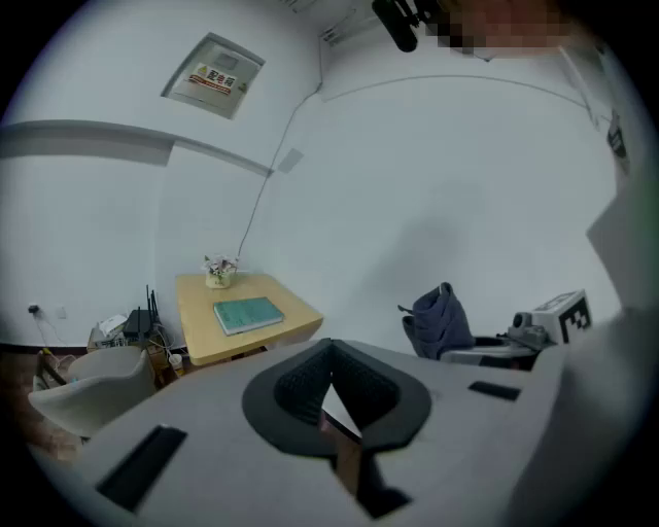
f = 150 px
Could you estimate how far pixel (337, 141) is from the camera? Roughly is fine.
Answer:
Somewhere near 776 millimetres.
Could you estimate how far the small plant pot at (216, 272) is from the camera? Roughly is fine.
Answer:
Somewhere near 626 millimetres.
Could you estimate how far pixel (462, 181) is from the camera? Roughly is fine.
Answer:
Somewhere near 429 millimetres.
Could you estimate how far pixel (318, 244) is from the camera? Roughly is fine.
Answer:
Somewhere near 839 millimetres.
Could you estimate how far pixel (333, 277) is from the camera? Roughly is fine.
Answer:
Somewhere near 778 millimetres.
